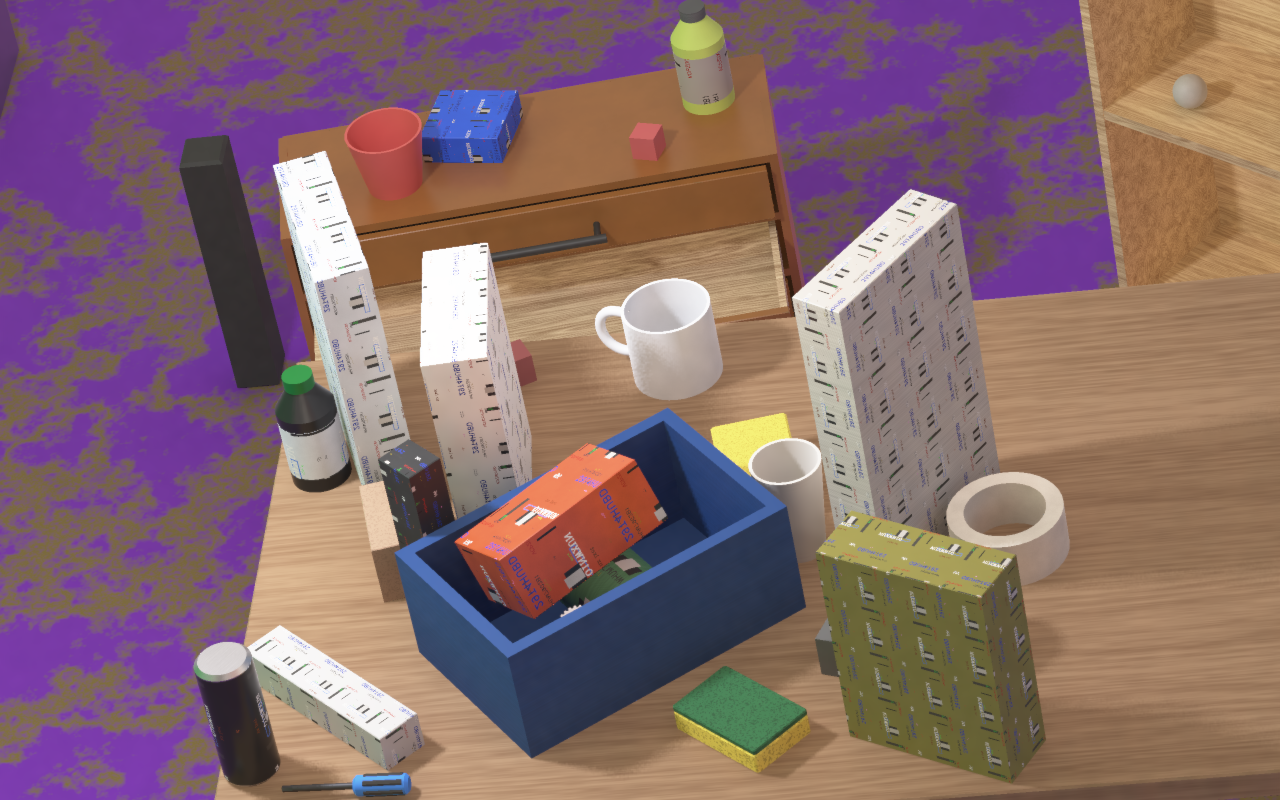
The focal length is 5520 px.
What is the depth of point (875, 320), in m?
4.90
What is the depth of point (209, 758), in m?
6.25
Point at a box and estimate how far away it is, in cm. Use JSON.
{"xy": [898, 368], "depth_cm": 495.3}
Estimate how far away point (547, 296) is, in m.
6.40
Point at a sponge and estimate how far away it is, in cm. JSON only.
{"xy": [741, 719], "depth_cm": 490.0}
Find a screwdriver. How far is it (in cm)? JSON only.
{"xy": [364, 785], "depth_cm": 493.1}
